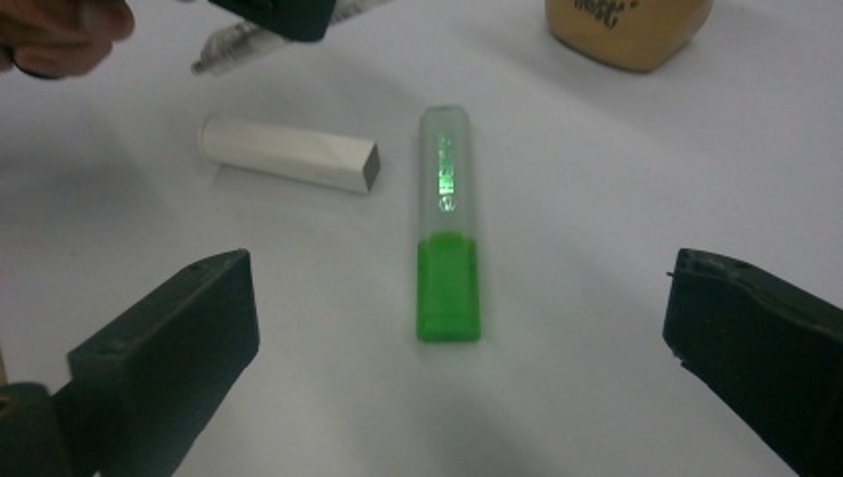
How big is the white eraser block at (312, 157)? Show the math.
Actual size: about 9.0 cm
Edges: (199, 138), (377, 168)
Apparent size = sqrt((377 - 199)^2 + (168 - 138)^2) = 181 px
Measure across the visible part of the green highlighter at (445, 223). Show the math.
Actual size: about 2.2 cm
Edges: (420, 223), (472, 223)
Apparent size = 472 - 420 = 52 px
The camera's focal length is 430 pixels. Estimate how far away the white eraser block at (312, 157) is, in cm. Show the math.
Distance from the camera = focal length * actual size / apparent size = 430 * 9.0 / 181 = 21.4 cm
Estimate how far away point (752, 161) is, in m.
0.195
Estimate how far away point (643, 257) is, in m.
0.176
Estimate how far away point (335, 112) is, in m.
0.247
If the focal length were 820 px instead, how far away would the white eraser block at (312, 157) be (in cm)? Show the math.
Distance from the camera = focal length * actual size / apparent size = 820 * 9.0 / 181 = 40.8 cm
